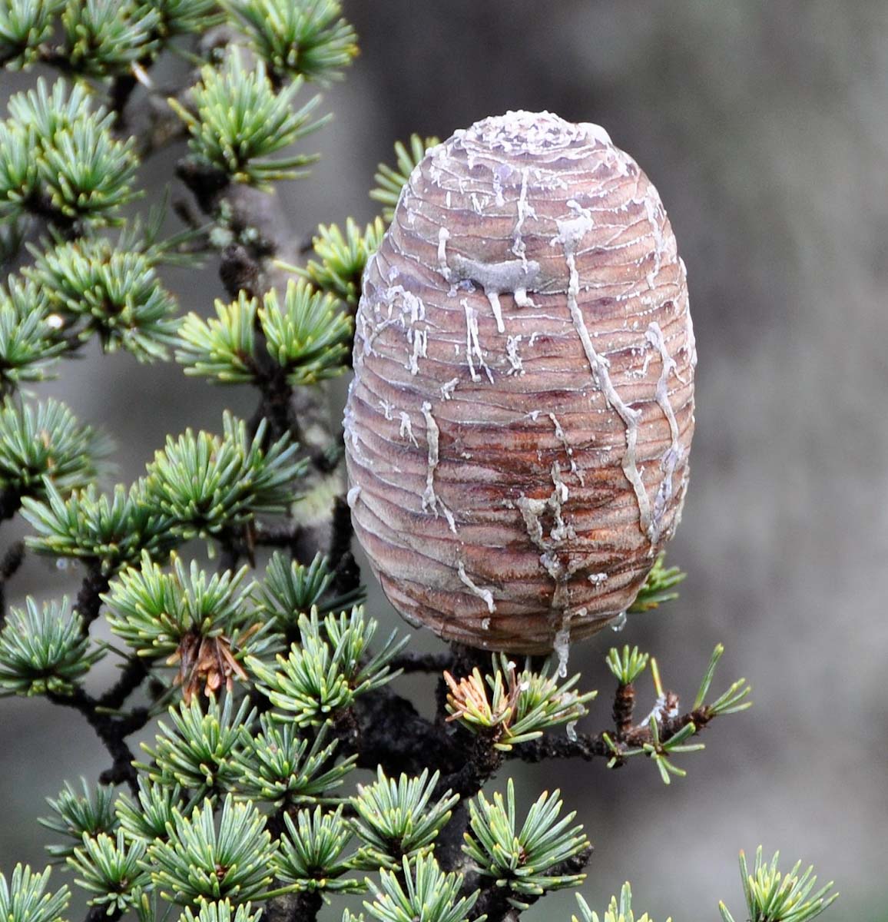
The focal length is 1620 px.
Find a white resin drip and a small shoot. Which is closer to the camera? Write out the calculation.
White resin drip: at (602, 363), depth ~ 24.4 cm
Small shoot: at (222, 479), depth ~ 27.8 cm
Compare the depths: 24.4 < 27.8
Answer: white resin drip
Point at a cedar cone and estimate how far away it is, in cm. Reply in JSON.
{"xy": [522, 388], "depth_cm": 24.3}
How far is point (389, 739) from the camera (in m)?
0.278
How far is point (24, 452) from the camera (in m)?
0.297
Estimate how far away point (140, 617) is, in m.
0.264
